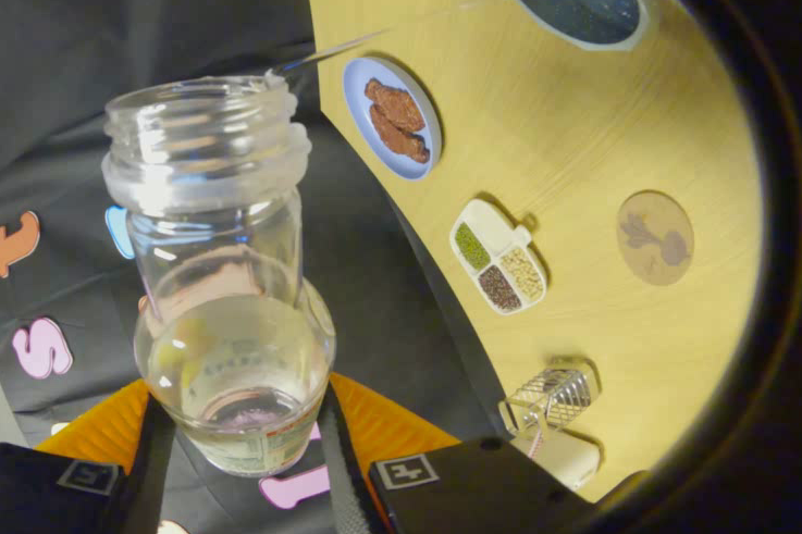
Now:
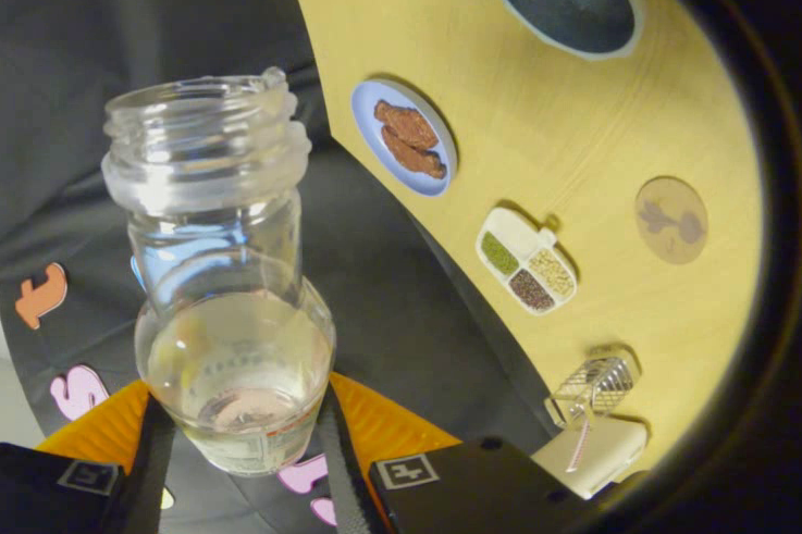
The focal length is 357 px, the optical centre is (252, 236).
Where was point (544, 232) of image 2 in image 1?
[520, 230]
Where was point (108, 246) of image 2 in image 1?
[83, 196]
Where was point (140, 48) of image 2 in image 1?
[142, 8]
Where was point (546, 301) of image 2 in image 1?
[513, 302]
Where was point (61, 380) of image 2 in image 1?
[24, 332]
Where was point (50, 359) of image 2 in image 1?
[15, 310]
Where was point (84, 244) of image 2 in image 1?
[61, 194]
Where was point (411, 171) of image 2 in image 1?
[395, 152]
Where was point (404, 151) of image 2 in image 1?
[389, 132]
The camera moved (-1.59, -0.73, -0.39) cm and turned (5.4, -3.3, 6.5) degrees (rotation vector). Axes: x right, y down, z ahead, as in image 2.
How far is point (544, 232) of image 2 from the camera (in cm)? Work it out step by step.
In image 1: (520, 230)
Lens distortion: too large to triangulate
Depth by eye: about 27.5 cm
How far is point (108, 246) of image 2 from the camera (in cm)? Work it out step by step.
In image 1: (83, 196)
Lens distortion: too large to triangulate
Depth by eye: about 102.2 cm
